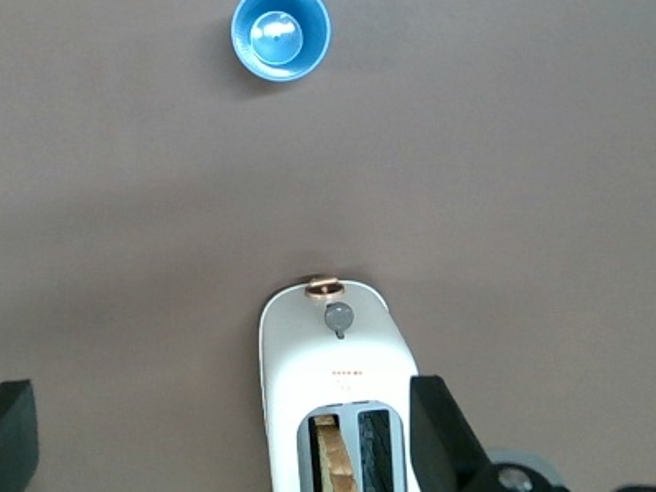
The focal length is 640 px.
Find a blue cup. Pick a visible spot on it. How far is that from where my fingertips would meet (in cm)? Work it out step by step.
Where the fingertips would meet: pixel (223, 389), depth ≈ 16.4 cm
Blue cup: pixel (281, 23), depth ≈ 58.5 cm
Ahead = object depth - fingertip depth = 58.5 - 16.4 = 42.1 cm
Right of the fingertips ≈ 2.6 cm
Down from the fingertips ≈ -18.4 cm
Total distance = sqrt(ahead^2 + right^2 + down^2) = sqrt(42.1^2 + 2.6^2 + (-18.4)^2) = 46.0 cm
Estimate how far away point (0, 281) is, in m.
0.666
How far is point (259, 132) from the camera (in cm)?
64.3
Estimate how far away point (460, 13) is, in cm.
62.8
